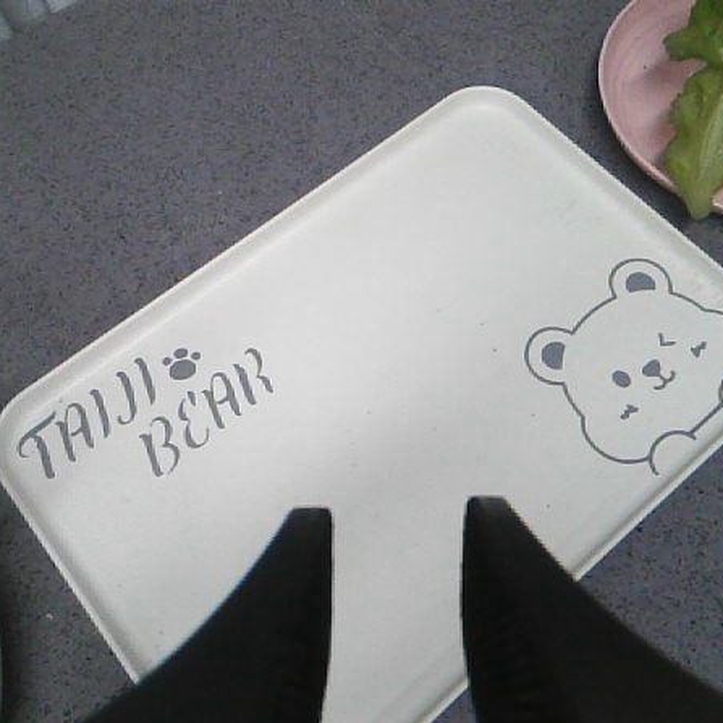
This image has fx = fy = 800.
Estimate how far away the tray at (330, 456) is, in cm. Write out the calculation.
Actual size ≈ 38.0 cm
Edge pixels: (119, 657), (619, 183)
Apparent size = √((619 − 119)² + (657 − 183)²) = 689 px
Distance = focal length × actual size / apparent size = 800 × 38.0 / 689 = 44.1 cm
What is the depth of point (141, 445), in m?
0.438
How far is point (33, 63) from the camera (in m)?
0.564
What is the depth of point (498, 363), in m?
0.453
